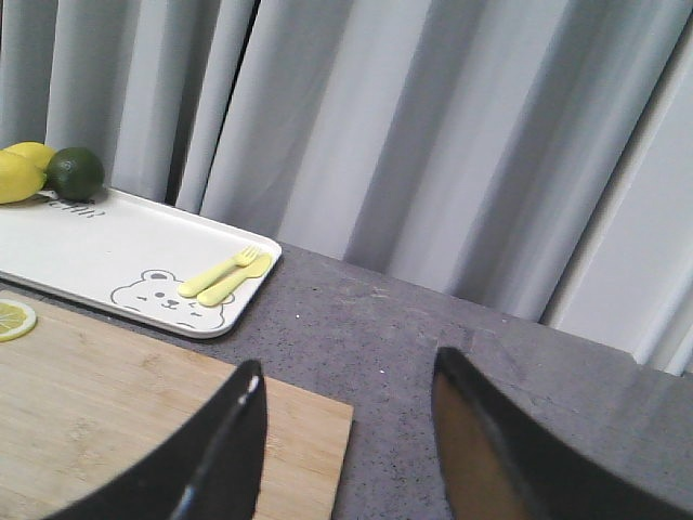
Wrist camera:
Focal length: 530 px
Prompt: Identify whether the wooden cutting board at (94, 392) is left or right of the gripper in the image.
Response: Looks like left.

Prompt: How far forward, along the gripper's axis, is the wooden cutting board at (94, 392) from the tips of the jaws? Answer in meters.
Response: 0.230 metres more.

